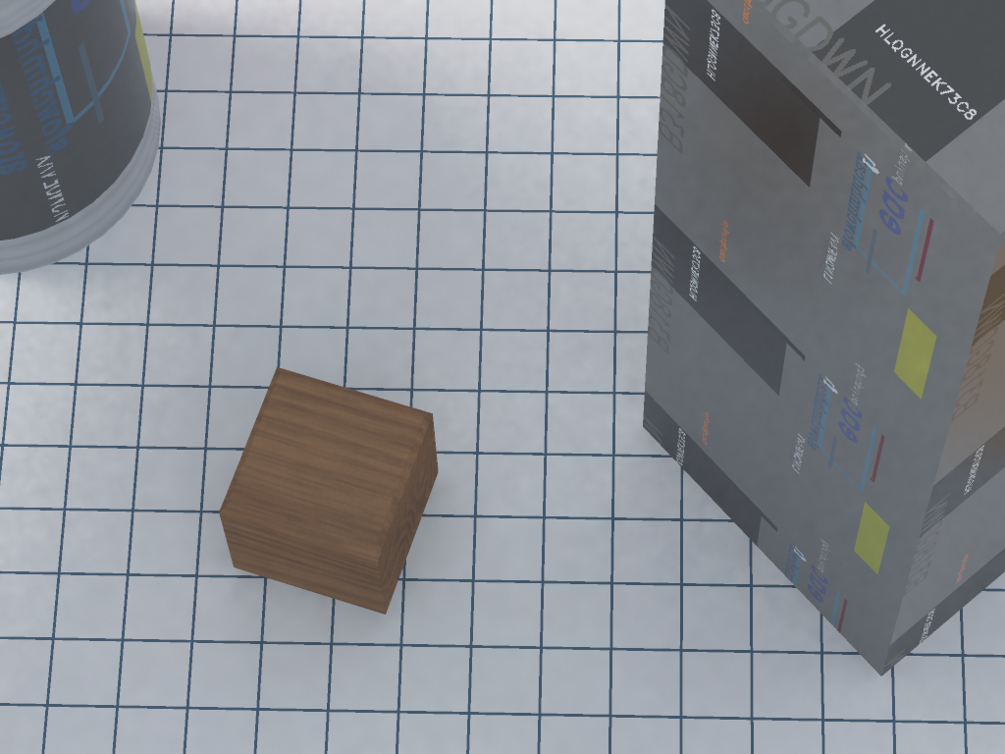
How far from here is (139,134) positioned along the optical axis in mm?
646

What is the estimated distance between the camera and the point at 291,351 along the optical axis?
2.115 feet

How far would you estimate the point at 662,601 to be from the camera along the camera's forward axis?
62.1 cm

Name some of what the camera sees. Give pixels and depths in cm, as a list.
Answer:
- cube [330,490]: 59.8 cm

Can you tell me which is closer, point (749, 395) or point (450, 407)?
point (749, 395)

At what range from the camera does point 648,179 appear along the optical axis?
0.659 meters

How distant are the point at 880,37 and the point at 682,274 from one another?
10.8cm

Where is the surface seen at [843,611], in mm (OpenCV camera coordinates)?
(65, 44, 606)

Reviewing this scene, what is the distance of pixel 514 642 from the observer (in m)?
0.618

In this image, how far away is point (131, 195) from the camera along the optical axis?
65.6 centimetres

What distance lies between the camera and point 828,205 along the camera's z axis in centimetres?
48.6

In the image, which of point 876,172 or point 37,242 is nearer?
point 876,172

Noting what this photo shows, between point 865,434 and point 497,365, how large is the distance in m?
0.124

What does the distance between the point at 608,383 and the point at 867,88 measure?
7.61 inches

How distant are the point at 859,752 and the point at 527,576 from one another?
0.073m

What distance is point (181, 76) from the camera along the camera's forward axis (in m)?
0.671

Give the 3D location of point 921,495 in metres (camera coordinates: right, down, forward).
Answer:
(0.070, 0.020, 0.533)

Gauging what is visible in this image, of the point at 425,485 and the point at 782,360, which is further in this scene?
the point at 425,485
